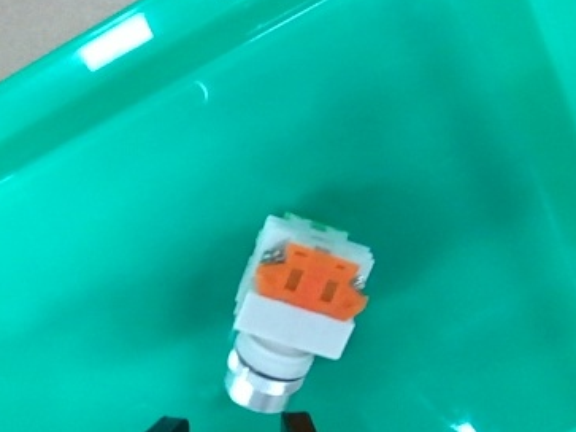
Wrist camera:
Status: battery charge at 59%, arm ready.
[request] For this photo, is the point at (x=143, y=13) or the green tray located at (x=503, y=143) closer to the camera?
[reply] The point at (x=143, y=13).
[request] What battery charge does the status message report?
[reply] 59%
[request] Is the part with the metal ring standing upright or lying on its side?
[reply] Lying on its side
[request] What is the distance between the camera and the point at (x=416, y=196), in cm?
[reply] Maybe 21.9 centimetres.
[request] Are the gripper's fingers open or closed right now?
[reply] The gripper is open, with a gap between its two dark fingertips.
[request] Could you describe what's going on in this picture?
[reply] A shiny green tray fills most of the view, with a small white and orange component lying in it. The component has a silvery metal end and what look like screw terminals, and two dark gripper tips poke in at the bottom edge. A bit of greyish surface shows beyond the tray at the top left.
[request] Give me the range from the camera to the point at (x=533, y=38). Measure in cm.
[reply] The point at (x=533, y=38) sits about 18.1 centimetres away.
